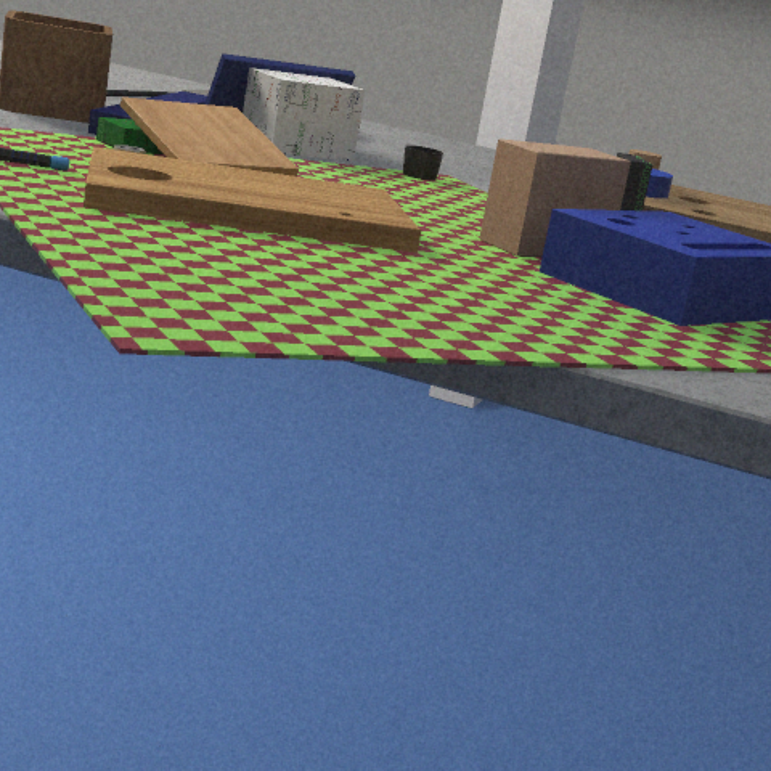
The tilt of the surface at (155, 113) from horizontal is 16 deg.
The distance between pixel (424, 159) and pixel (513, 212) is 25.3 cm.
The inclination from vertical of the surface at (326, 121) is 0 deg.
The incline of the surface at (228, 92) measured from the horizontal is 65 deg.
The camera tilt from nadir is 73 deg.
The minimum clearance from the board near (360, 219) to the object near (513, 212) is 5.5 cm.
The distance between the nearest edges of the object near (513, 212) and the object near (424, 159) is 20.5 cm.
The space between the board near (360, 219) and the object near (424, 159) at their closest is 17.5 cm.
